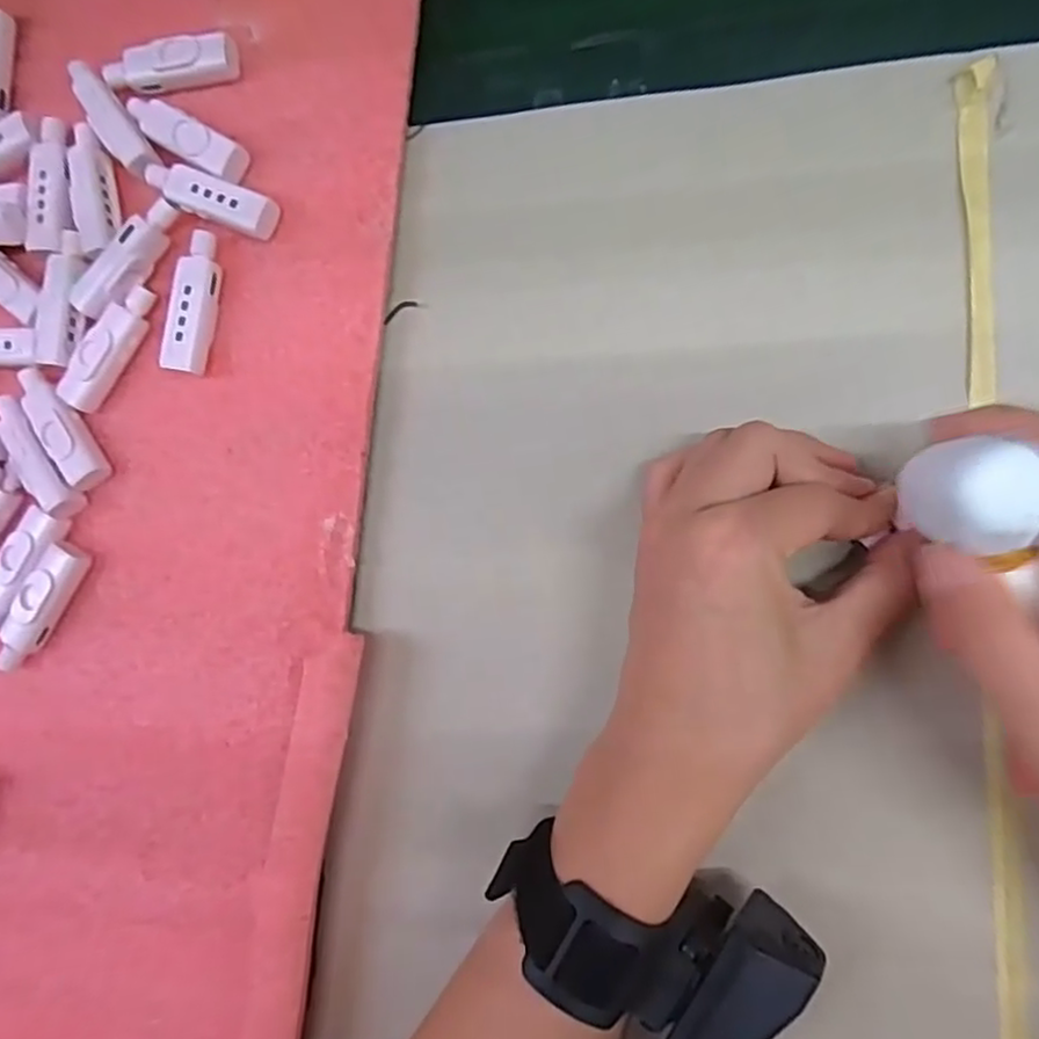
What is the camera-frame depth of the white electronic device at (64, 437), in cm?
30.0
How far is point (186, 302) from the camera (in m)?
0.284
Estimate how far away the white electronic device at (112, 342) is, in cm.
29.5
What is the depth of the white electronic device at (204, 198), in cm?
29.2
